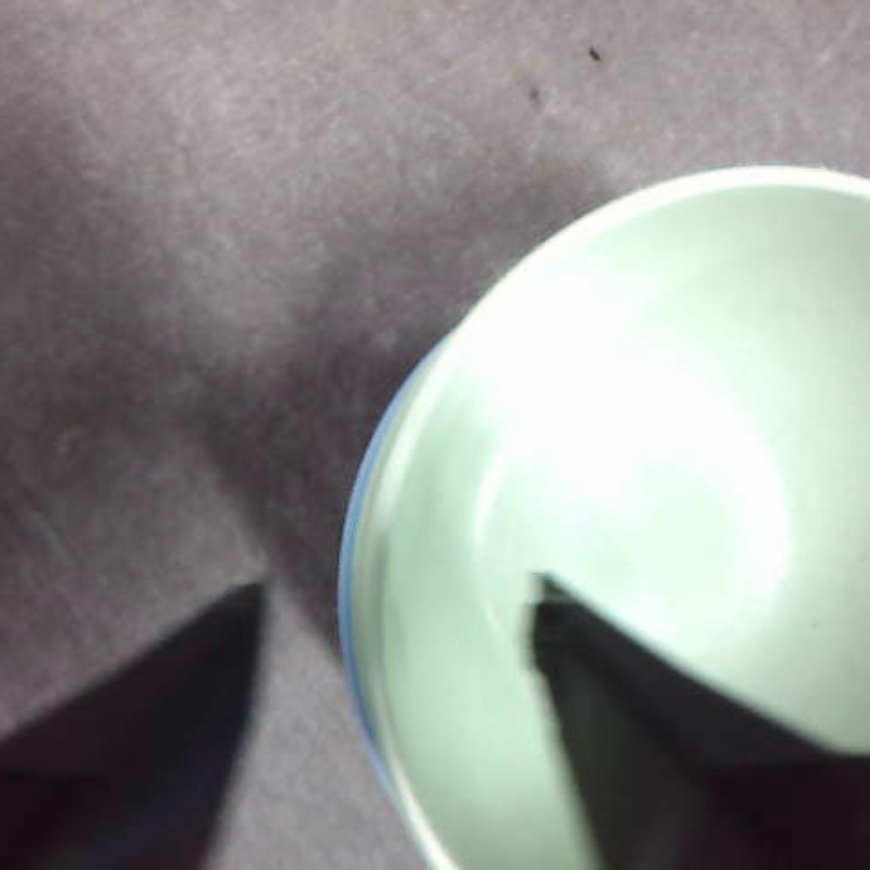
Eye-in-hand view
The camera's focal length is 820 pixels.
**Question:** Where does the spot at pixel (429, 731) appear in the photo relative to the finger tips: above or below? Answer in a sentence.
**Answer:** In the photo, the spot at pixel (429, 731) is below the finger tips.

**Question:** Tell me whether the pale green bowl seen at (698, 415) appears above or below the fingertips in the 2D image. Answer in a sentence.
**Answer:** In the 2D image, the pale green bowl seen at (698, 415) is above the fingertips.

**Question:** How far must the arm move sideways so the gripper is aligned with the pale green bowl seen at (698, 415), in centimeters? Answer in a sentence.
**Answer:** Compared with the fingertips, the pale green bowl seen at (698, 415) sits off to the side by 7.5 centimeters to the right.

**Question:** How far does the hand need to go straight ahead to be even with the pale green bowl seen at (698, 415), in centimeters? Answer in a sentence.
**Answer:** Only counting the approach direction, the pale green bowl seen at (698, 415) is forward of the fingertip plane by 8.1 centimeters.

